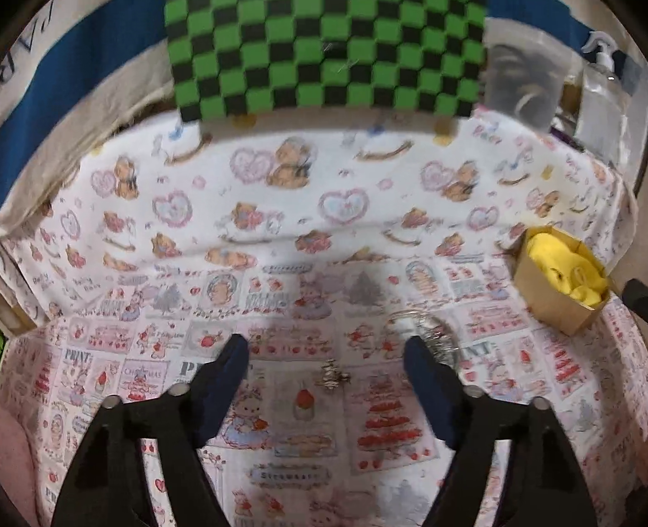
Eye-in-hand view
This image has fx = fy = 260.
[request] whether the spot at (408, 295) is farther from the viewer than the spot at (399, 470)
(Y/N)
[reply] Y.
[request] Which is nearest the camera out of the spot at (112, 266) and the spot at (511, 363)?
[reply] The spot at (511, 363).
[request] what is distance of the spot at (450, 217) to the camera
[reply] About 0.200 m.
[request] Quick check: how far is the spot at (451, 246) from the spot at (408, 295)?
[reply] About 0.074 m.
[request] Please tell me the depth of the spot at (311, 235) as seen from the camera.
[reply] About 0.207 m.
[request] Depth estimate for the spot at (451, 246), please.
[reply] About 0.228 m.
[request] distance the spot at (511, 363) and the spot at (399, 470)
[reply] About 0.118 m.
